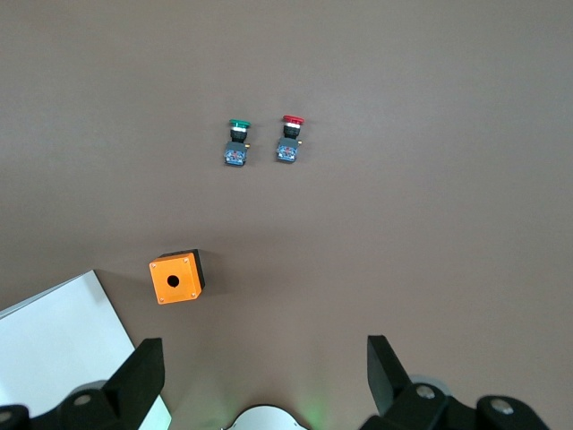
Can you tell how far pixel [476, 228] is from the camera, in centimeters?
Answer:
about 65.5 cm
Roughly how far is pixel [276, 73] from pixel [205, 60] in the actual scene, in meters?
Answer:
about 0.128 m
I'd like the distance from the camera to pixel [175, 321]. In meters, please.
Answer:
about 0.690 m
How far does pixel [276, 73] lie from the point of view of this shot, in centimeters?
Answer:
about 61.5 cm
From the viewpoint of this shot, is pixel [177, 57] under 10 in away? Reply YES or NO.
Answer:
NO
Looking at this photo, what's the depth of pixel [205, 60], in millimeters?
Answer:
about 613 mm
